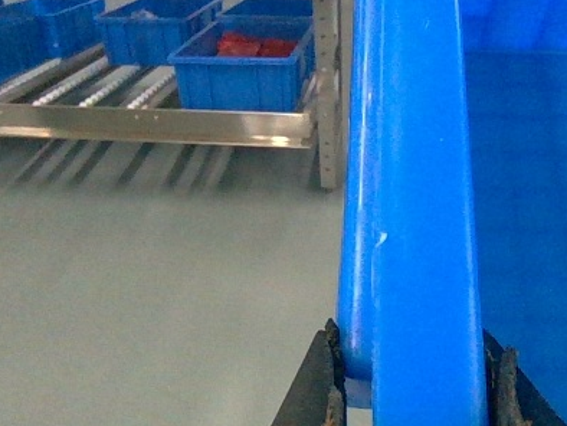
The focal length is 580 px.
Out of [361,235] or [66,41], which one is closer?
[361,235]

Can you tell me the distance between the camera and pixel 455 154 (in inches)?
3.57

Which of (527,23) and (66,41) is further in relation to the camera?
(66,41)

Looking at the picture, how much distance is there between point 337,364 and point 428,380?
0.050 ft

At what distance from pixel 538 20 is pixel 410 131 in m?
0.221

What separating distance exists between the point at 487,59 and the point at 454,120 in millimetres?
221

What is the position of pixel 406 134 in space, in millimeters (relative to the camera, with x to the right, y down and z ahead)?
(20, -13, 95)

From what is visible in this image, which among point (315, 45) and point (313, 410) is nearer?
point (313, 410)

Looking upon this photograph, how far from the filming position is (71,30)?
208.6 centimetres

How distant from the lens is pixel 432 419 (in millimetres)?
73

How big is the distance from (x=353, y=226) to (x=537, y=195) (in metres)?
0.192

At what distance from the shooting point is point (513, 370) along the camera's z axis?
0.075 meters

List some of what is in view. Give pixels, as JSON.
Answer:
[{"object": "steel rack post", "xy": [327, 35]}]

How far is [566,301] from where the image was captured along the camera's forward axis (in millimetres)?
232

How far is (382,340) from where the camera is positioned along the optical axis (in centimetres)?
7.8

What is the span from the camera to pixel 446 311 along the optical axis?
0.259 ft

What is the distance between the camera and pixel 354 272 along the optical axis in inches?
3.63

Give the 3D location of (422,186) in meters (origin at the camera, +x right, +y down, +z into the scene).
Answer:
(0.022, -0.004, 0.089)
